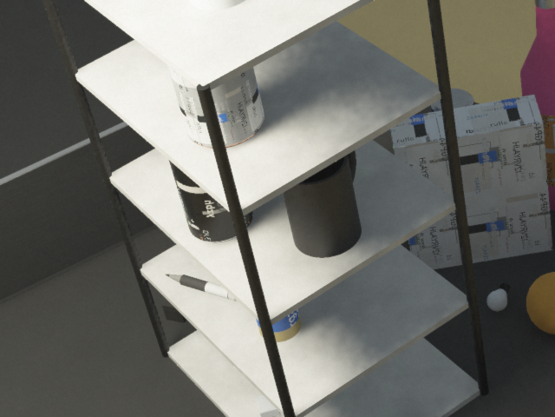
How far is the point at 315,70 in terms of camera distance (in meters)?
1.38

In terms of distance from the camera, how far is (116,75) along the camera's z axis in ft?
4.72

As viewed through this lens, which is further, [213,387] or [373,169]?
[213,387]

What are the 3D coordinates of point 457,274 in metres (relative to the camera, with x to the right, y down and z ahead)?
(0.217, 0.079, 1.737)

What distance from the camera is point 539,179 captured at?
166.5 cm

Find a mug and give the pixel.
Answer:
[325,210]

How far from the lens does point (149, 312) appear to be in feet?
5.48

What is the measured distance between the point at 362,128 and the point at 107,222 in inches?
24.37

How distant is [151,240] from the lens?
188.6cm

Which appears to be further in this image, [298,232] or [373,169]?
[373,169]

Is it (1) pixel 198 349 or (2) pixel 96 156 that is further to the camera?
(1) pixel 198 349

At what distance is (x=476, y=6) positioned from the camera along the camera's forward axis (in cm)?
327.2

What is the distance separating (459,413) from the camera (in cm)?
157.4

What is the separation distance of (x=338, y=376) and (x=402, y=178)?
0.686ft

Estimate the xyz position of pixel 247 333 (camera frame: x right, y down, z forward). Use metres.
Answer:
(-0.032, 0.131, 1.521)

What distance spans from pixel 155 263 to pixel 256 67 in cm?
32.3

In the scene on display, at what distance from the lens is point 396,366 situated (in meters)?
1.63

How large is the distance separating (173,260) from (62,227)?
229mm

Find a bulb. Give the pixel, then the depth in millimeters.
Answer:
(499, 297), 1664 millimeters
